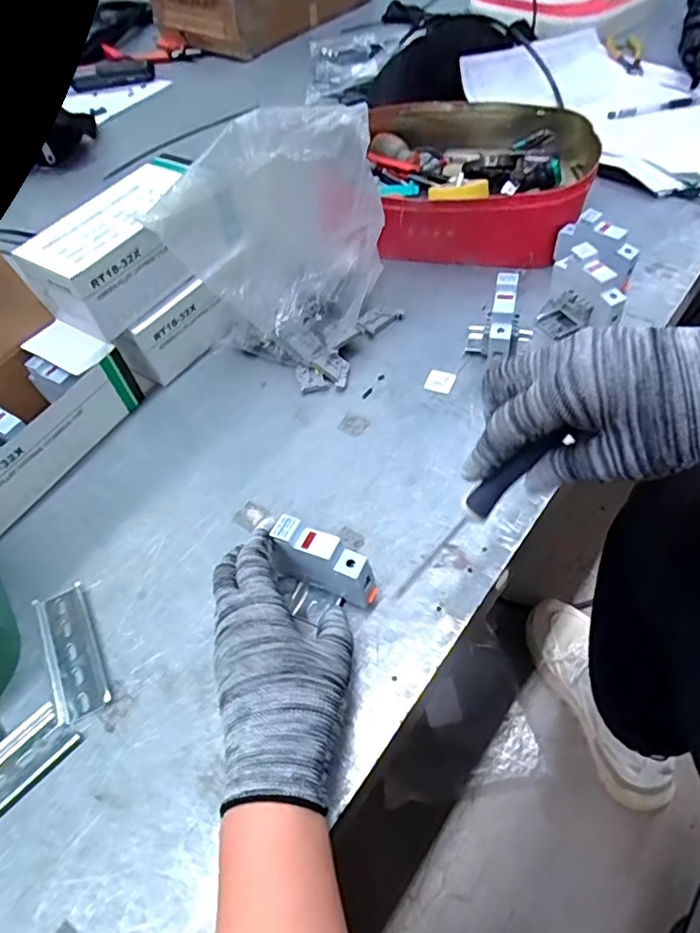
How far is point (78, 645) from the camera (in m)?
0.414
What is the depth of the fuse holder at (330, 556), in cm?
38.9
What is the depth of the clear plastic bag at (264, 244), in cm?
51.1
